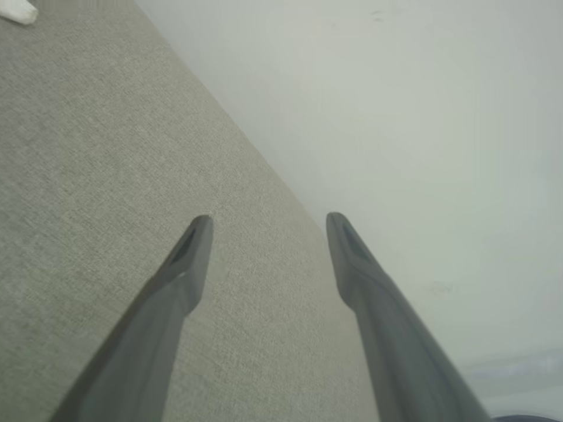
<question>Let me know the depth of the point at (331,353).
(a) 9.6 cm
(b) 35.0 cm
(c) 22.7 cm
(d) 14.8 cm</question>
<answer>(b)</answer>
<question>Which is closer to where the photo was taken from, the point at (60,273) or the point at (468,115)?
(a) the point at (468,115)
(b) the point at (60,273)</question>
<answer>(b)</answer>
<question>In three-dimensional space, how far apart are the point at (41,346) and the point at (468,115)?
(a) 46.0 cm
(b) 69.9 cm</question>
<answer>(b)</answer>
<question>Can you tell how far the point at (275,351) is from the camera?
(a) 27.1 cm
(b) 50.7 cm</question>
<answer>(a)</answer>
